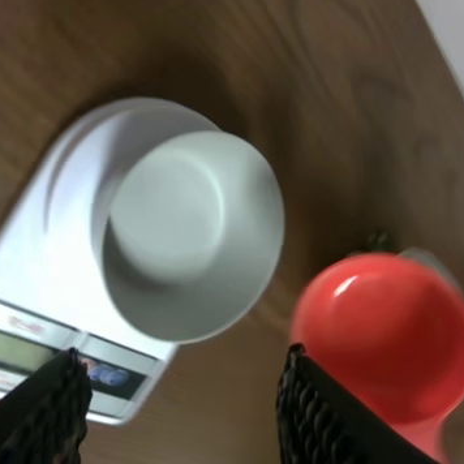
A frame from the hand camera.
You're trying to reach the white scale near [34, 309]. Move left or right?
left
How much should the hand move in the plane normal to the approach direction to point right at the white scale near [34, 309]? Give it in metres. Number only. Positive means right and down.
(-0.09, 0.08)
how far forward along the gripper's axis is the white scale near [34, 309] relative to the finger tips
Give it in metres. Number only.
0.14
